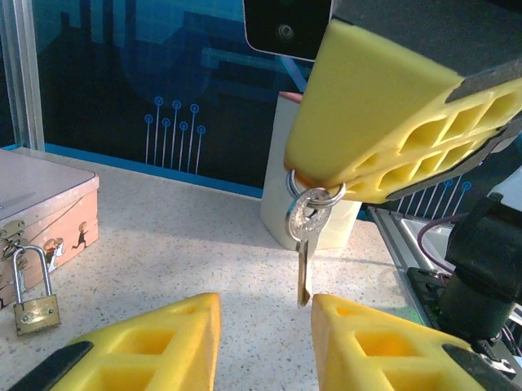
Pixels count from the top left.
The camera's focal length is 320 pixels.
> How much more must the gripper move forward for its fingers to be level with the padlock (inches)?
4.6
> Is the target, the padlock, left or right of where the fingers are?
left
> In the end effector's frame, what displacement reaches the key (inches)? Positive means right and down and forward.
[+0.4, -1.0, +0.3]
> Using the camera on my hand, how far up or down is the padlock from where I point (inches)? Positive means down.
+5.3
